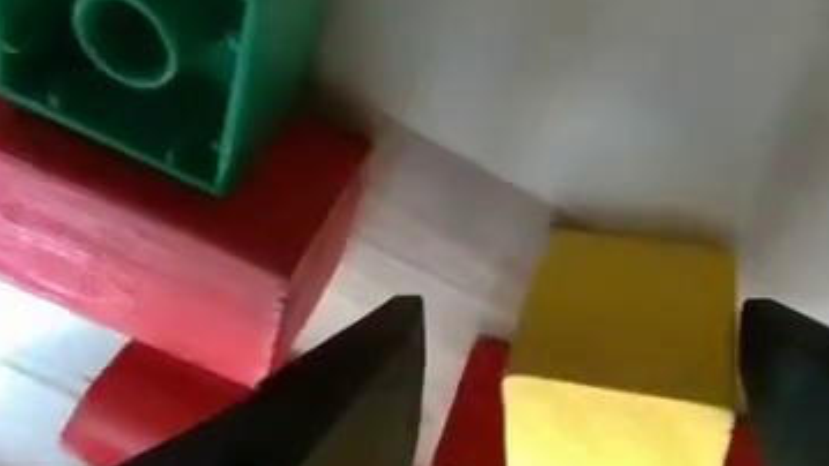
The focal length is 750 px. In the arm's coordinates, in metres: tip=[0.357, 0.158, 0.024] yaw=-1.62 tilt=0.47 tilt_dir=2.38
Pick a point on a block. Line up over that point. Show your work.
Block: pixel (622, 374)
Going straight down, the gripper lands at: (588, 328)
Gap right in the image ≈ 0.008 m
Gap up in the image ≈ 0.008 m, after correcting for the viewing angle (in raw pixels, the point is below the landing spot)
Image right, in the arm's axes = (cos(yaw), sin(yaw)) = (cos(-1.62), sin(-1.62)) = (-0.049, -0.999)
Image up, in the arm's axes = (-sin(yaw), cos(yaw)) = (0.999, -0.049)
Move = gap right * image right + gap up * image up = 0.008 * (-0.049, -0.999) + 0.008 * (0.999, -0.049) = (0.008, -0.008) m
Target = tip + move = (0.357, 0.158) + (0.008, -0.008) = (0.365, 0.150) m
Distance to move = sqrt(0.008^2 + (-0.008)^2) = 0.011 m
Already lined up (within 0.02 m)? 0.011 < 0.02, so yes
